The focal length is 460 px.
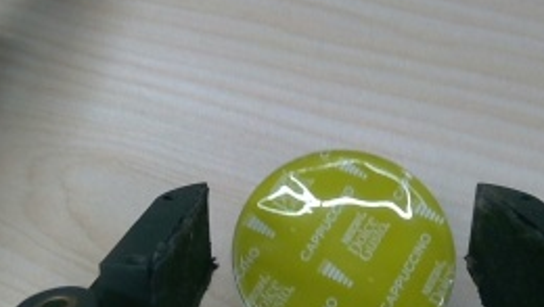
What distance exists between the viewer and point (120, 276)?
0.067 metres

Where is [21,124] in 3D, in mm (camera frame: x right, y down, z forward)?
(-92, -11, 175)

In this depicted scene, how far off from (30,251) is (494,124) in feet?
0.536

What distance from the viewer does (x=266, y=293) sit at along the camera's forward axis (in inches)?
3.55

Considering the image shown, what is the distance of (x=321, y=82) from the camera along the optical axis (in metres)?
0.172

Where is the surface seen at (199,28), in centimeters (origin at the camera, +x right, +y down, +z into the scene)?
(-2.9, -5.1, 19.0)

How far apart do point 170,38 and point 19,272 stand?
102 millimetres

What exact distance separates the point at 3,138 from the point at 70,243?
0.170 feet

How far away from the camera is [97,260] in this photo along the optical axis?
14.7 centimetres

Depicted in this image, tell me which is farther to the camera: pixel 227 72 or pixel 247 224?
pixel 227 72

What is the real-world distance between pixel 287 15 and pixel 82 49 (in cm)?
8.3

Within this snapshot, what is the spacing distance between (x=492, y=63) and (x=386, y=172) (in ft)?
0.344

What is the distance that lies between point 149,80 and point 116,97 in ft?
0.046

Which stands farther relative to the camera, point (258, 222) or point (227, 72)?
point (227, 72)

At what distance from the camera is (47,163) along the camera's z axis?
0.544 ft

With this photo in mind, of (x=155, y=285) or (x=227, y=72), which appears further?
(x=227, y=72)

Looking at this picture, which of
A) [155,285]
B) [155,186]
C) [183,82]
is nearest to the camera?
[155,285]

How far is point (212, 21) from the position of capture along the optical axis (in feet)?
0.626

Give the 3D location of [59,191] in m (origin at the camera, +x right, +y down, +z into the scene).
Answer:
(-0.073, 0.013, 0.160)

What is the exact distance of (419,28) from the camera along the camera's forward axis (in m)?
0.180

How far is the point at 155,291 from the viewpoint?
6.8 cm

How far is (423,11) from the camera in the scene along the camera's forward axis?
0.184 m

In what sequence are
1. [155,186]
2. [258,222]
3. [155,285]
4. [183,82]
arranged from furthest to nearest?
[183,82] → [155,186] → [258,222] → [155,285]
